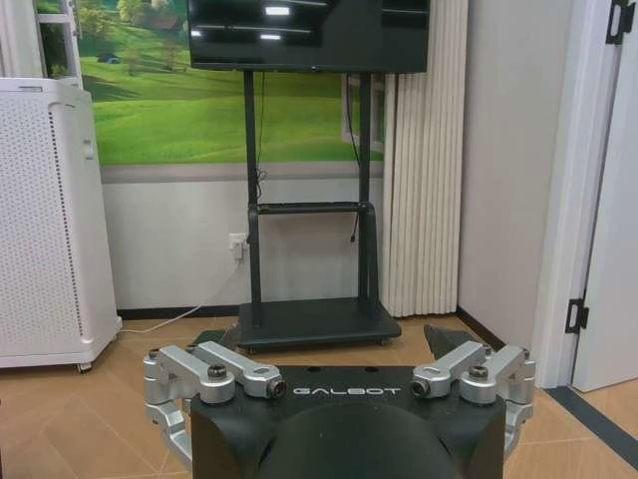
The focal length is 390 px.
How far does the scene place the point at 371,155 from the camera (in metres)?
1.918

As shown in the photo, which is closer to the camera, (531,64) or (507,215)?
(531,64)

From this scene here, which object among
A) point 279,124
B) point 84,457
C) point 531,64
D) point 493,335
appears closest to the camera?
point 84,457

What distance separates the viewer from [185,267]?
1.957 metres

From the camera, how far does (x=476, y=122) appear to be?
1.747m

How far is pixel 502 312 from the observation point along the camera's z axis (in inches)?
64.10

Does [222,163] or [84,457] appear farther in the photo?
[222,163]

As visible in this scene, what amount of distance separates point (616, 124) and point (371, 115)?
0.970m

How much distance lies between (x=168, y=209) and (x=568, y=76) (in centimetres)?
167.9

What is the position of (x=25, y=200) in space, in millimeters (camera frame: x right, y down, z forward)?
(-980, -144, 1319)

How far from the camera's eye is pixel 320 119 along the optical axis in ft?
6.099

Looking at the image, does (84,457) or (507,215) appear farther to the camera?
(507,215)

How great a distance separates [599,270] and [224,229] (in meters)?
1.537

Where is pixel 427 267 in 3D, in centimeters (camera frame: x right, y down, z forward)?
(55.5, 12.5, 191.9)

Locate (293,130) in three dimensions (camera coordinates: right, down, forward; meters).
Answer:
(-0.097, -0.533, 1.859)

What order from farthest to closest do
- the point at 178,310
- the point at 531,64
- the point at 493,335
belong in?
the point at 178,310 > the point at 493,335 > the point at 531,64

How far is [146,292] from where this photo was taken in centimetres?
196.7

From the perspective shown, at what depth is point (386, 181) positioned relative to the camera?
182.3 centimetres

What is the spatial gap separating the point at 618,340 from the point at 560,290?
11.24 inches

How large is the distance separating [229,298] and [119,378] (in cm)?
66.3

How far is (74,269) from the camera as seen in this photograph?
1392 mm

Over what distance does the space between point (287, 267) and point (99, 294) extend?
0.857m

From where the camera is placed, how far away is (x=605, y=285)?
1.291 metres
